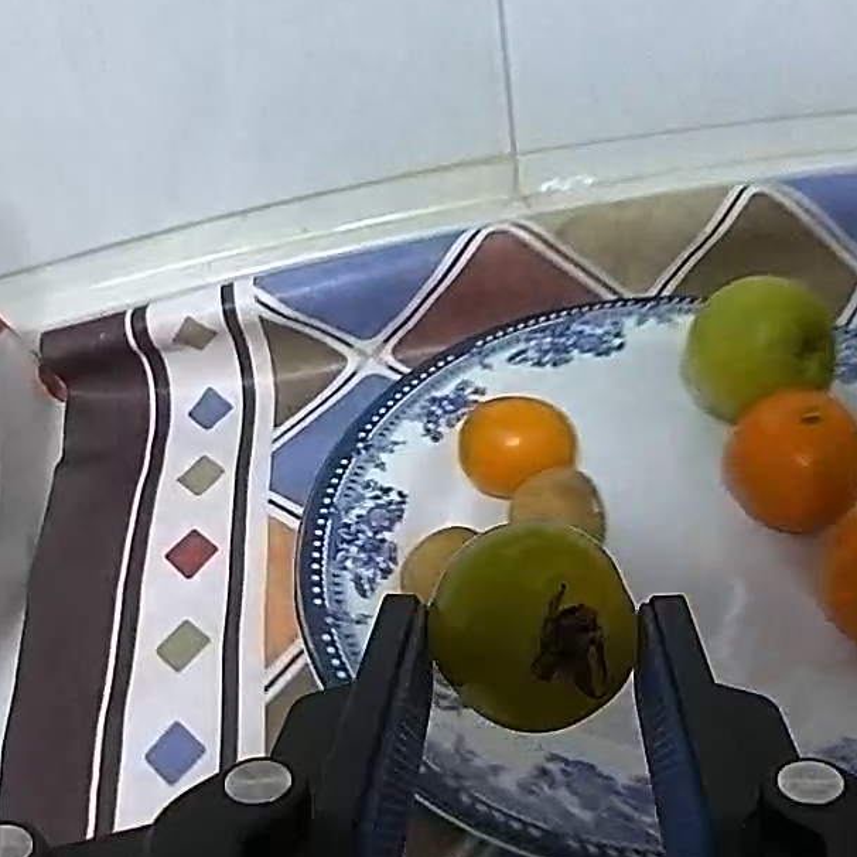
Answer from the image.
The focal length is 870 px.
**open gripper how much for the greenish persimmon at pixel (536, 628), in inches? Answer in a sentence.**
The physical width of the greenish persimmon at pixel (536, 628) comes out to 1.1 inches.

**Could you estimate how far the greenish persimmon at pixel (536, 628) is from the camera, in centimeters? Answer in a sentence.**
The estimated depth of the greenish persimmon at pixel (536, 628) from the camera is 10.4 centimeters.

